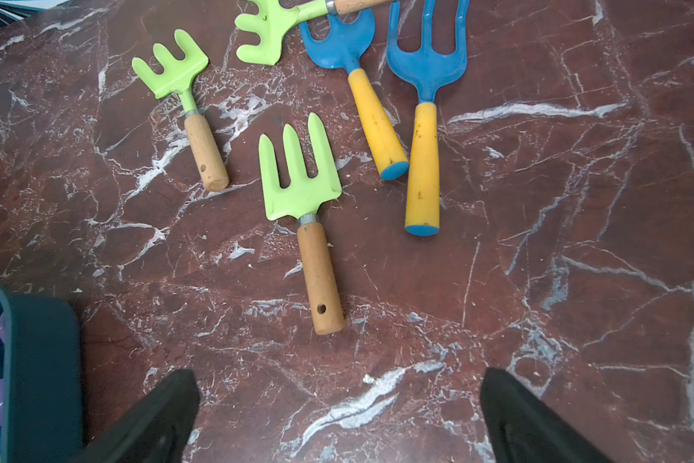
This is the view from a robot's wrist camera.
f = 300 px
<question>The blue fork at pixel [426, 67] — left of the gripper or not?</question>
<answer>No</answer>
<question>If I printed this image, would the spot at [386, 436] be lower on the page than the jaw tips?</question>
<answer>Yes.</answer>
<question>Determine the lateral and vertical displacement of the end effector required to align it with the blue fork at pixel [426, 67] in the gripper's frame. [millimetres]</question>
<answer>Aligning the claw with the blue fork at pixel [426, 67] in the end effector's frame takes 77 mm right and 75 mm up.</answer>
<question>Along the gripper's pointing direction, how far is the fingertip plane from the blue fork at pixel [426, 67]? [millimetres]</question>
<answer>Depth-wise, along the approach, the blue fork at pixel [426, 67] lies in front of the fingers by 231 mm.</answer>
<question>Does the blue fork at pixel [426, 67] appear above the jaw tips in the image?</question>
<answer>Yes.</answer>
